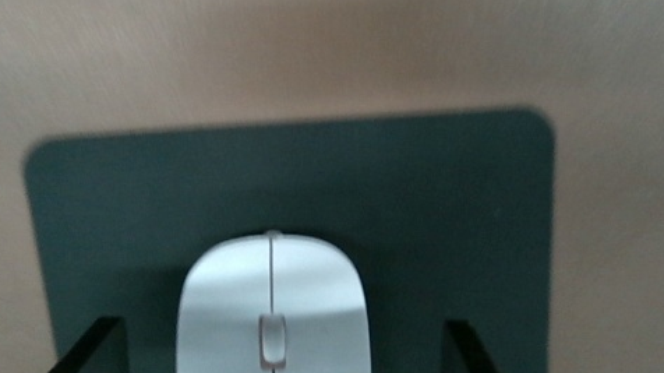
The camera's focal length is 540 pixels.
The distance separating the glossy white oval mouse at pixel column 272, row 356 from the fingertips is 12 mm.
